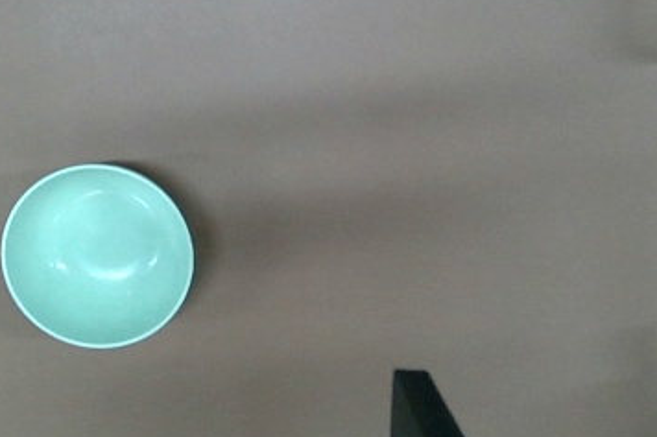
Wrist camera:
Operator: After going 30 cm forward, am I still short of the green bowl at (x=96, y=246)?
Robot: Yes.
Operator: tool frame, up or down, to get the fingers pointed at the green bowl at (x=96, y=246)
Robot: Down.
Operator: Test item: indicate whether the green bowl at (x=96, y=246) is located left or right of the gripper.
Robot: left
